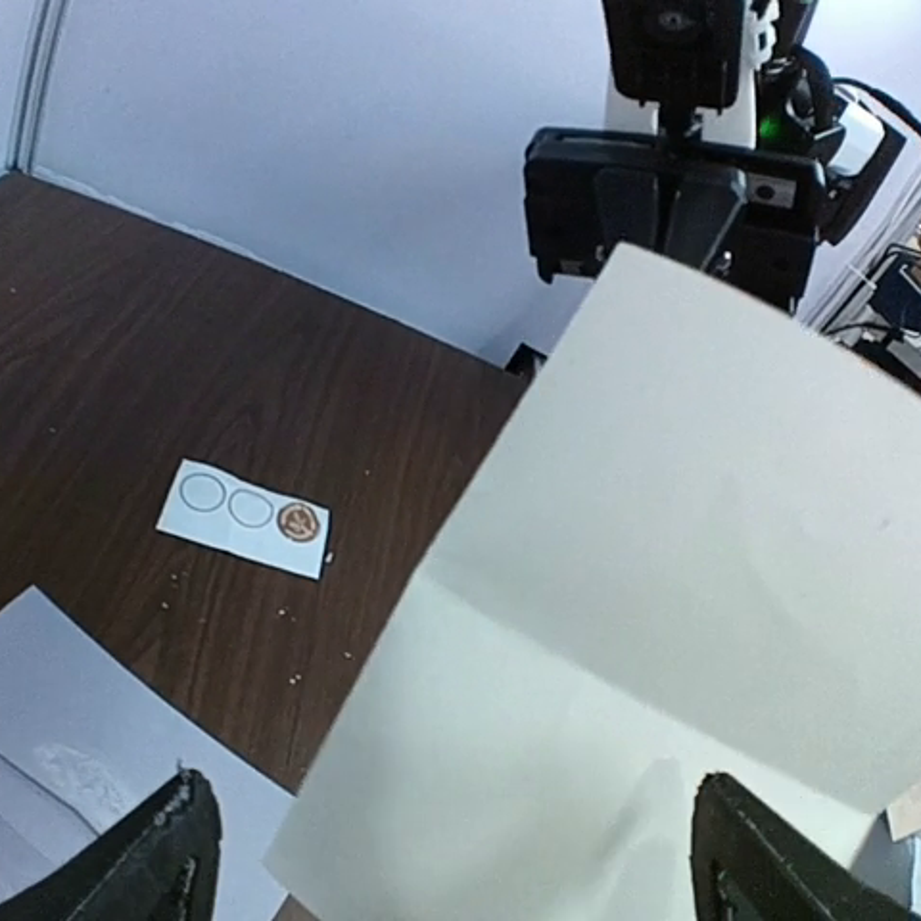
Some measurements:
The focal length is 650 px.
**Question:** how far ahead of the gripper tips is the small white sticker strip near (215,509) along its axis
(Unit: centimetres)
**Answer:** 31.4 centimetres

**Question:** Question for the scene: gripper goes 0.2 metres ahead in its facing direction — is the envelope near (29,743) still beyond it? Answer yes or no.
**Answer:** no

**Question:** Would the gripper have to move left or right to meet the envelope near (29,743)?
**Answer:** left

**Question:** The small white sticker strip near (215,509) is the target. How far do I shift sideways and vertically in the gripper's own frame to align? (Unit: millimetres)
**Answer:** 164 millimetres left and 107 millimetres down

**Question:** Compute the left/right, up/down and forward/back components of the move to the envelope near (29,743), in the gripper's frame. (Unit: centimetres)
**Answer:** 21.5 centimetres left, 14.4 centimetres down and 12.0 centimetres forward

